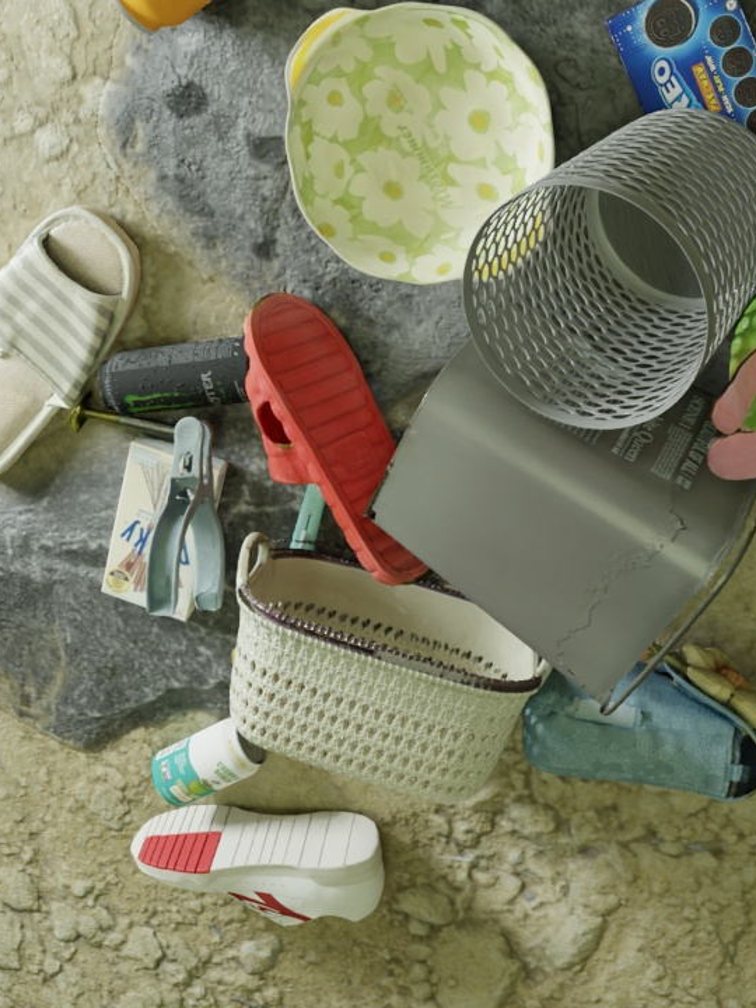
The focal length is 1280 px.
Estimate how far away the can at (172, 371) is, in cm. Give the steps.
Opposite edges: (96, 385), (248, 368)
Physical size across the line of sight ≈ 12.2 cm
Size in the image = √((248 − 96)² + (385 − 368)²) = 153 px
Distance from the camera = focal length × physical size ÷ size in the image = 1280 × 12.2 ÷ 153 = 102.1 cm
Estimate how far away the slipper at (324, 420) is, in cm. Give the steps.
Opposite edges: (286, 292), (373, 577)
Physical size across the line of sight ≈ 22.8 cm
Size in the image = √((373 − 286)² + (577 − 292)²) = 298 px
Distance from the camera = focal length × physical size ÷ size in the image = 1280 × 22.8 ÷ 298 = 97.9 cm
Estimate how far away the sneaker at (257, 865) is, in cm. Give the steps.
Opposite edges: (132, 857), (384, 870)
Physical size across the line of sight ≈ 23.3 cm
Size in the image = √((384 − 132)² + (870 − 857)²) = 252 px
Distance from the camera = focal length × physical size ÷ size in the image = 1280 × 23.3 ÷ 252 = 118.3 cm
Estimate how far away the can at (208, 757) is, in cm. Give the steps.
Opposite edges: (159, 794), (259, 747)
Physical size across the line of sight ≈ 10.1 cm
Size in the image = √((259 − 159)² + (794 − 747)²) = 110 px
Distance from the camera = focal length × physical size ÷ size in the image = 1280 × 10.1 ÷ 110 = 117.5 cm
